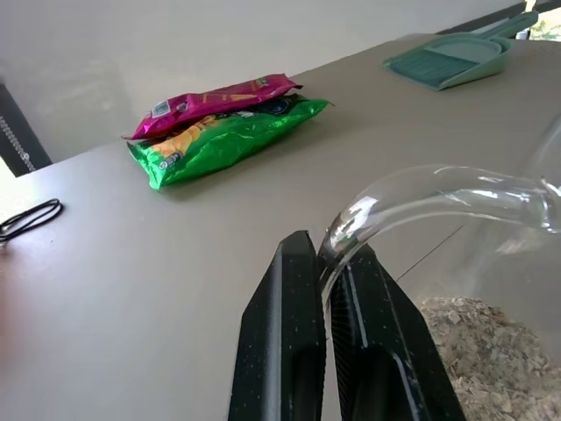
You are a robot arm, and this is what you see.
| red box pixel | Not found. |
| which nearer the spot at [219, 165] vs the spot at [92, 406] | The spot at [92, 406]. |
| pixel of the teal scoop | [451, 60] |
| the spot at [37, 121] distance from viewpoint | 542 mm. |
